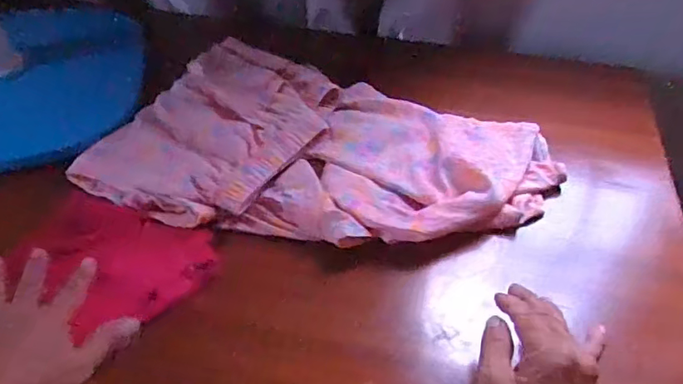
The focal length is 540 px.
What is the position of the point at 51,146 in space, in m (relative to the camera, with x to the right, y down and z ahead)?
(-0.353, -0.055, 0.662)

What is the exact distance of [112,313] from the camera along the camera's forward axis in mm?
408

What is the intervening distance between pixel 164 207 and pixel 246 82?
17.7 cm

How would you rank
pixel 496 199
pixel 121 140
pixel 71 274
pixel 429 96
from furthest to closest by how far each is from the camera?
1. pixel 429 96
2. pixel 121 140
3. pixel 496 199
4. pixel 71 274

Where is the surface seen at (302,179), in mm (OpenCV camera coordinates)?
(-37, -12, 504)

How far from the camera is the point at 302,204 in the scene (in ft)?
1.572

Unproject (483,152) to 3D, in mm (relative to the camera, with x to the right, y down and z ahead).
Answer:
(139, -39, 533)

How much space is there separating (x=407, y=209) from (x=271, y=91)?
0.200 metres

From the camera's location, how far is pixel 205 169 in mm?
483

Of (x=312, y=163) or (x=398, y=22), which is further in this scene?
(x=398, y=22)

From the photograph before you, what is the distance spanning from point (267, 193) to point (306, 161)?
0.170 feet

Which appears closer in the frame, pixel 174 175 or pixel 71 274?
pixel 71 274

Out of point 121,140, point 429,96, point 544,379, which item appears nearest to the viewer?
point 544,379

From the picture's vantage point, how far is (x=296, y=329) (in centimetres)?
47.2

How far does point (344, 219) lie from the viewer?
17.99 inches

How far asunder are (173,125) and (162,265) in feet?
0.517

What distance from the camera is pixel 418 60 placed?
28.91 inches

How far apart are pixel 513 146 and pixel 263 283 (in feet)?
0.916

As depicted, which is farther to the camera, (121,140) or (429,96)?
(429,96)

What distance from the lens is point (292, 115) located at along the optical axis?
54.2 cm

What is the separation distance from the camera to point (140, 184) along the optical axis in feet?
1.594

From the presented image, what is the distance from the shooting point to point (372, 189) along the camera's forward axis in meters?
0.499

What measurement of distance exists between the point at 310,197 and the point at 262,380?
15.9 centimetres
